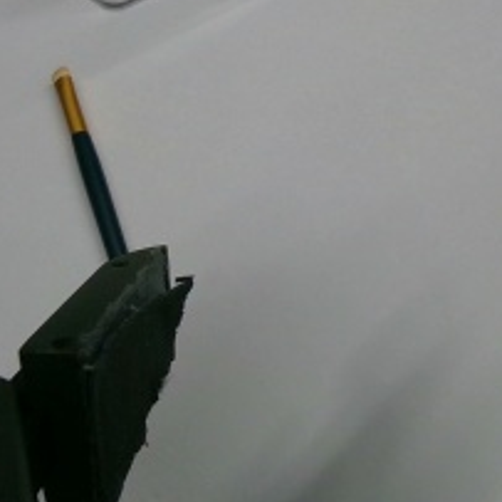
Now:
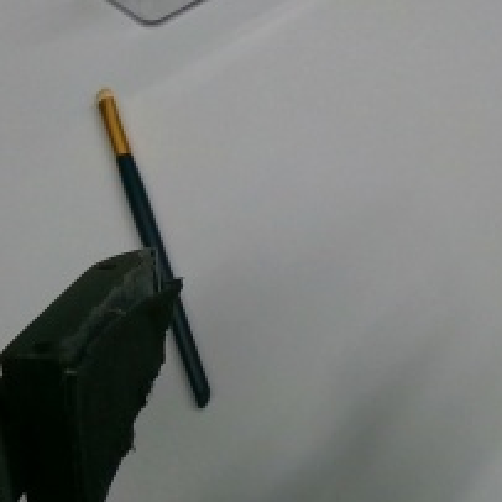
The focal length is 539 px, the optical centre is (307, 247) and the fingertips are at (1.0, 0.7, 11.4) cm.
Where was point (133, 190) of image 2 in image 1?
[90, 169]
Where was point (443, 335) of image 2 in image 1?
[438, 336]
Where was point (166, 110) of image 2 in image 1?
[128, 91]
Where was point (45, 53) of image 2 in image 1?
[2, 34]
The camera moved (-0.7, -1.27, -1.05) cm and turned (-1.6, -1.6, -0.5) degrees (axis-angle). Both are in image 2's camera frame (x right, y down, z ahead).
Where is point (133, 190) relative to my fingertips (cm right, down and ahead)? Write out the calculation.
Same point in image 1: (90, 169)
Lens distortion: small
Without the rotation = (90, 169) rotated by (1.6, 1.6, 0.5) degrees = (107, 153)
Disparity in y = 153 - 190 = -37 px
Pixels from centre = 153 - 247 = -94 px
Depth = (focal length · move down - pixels from centre · move ahead) / disparity = (539 · (-1.27) - (-94) · (-1.05)) / (-37) = (-684.53 - 98.7) / (-37) = -783.23 / (-37) = 21.2 cm
Right of the camera = (x - centre x) · depth / focal length = (133 - 307) · 21.2 / 539 = -6.8 cm
Down from the camera = (y - centre y) · depth / focal length = (190 - 247) · 21.2 / 539 = -2.2 cm
From the fingertips = (right, down, depth) - fingertips = (-6.8, -2.2, 21.2) - (1.0, 0.7, 11.4) = (-7.8, -2.9, 9.8) cm
Would closing now pinch that exact spot? no
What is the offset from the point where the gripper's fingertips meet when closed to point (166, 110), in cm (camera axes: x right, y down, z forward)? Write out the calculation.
Same point in image 1: (128, 91)
Lens distortion: small
Without the rotation = (128, 91) rotated by (1.6, 1.6, 0.5) degrees = (145, 75)
Disparity in y = 75 - 110 = -35 px
Pixels from centre = 75 - 247 = -172 px
Depth = (focal length · move down - pixels from centre · move ahead) / disparity = (539 · (-1.27) - (-172) · (-1.05)) / (-35) = (-684.53 - 180.6) / (-35) = -865.13 / (-35) = 24.7 cm
Right of the camera = (x - centre x) · depth / focal length = (166 - 307) · 24.7 / 539 = -6.5 cm
Down from the camera = (y - centre y) · depth / focal length = (110 - 247) · 24.7 / 539 = -6.3 cm
From the fingertips = (right, down, depth) - fingertips = (-6.5, -6.3, 24.7) - (1.0, 0.7, 11.4) = (-7.5, -7.0, 13.3) cm
Would closing now pinch that exact spot? no
